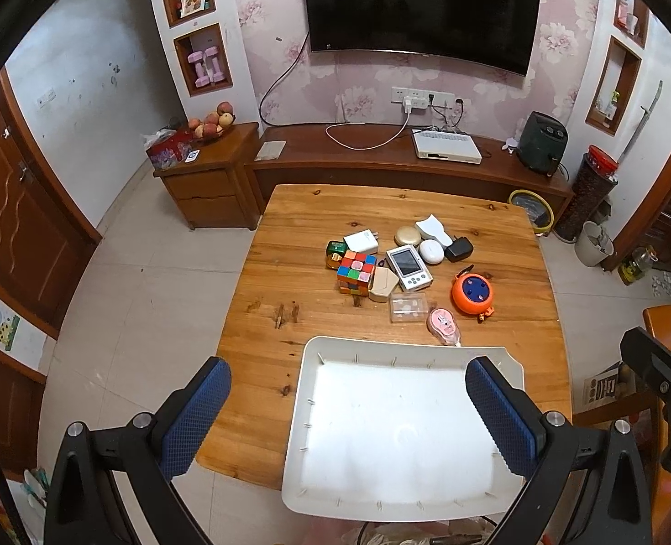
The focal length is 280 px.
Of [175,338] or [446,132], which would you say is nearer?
[175,338]

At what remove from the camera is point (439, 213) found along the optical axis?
598 mm

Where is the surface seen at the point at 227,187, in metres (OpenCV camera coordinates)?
(-0.528, -0.415, 1.257)

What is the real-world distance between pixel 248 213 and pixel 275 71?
0.791m

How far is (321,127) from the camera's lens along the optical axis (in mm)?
1417

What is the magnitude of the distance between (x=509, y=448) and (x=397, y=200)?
2.005 ft

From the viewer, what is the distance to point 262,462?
346mm

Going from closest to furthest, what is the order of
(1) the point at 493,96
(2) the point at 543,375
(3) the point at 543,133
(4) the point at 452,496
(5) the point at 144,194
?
1. (4) the point at 452,496
2. (2) the point at 543,375
3. (3) the point at 543,133
4. (1) the point at 493,96
5. (5) the point at 144,194

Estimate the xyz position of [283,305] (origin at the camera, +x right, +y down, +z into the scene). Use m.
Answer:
(-0.093, 0.058, 0.495)

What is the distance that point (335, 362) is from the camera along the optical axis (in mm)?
428

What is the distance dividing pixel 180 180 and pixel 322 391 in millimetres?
1296

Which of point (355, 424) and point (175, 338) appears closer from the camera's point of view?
point (355, 424)

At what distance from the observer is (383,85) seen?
1199mm

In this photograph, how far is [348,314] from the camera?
47.8cm

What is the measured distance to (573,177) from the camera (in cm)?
120.8

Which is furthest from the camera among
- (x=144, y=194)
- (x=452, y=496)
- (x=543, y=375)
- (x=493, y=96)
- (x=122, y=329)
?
(x=144, y=194)

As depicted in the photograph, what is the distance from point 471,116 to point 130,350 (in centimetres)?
221.1

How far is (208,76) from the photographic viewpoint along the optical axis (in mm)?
1136

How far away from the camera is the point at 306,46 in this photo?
1046 mm

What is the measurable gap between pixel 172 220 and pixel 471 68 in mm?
1991

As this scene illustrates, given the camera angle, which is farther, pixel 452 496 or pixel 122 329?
pixel 122 329

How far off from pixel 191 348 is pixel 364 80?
154.7 cm

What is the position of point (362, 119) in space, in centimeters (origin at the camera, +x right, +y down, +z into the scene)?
(14.1, -84.9, 139.0)
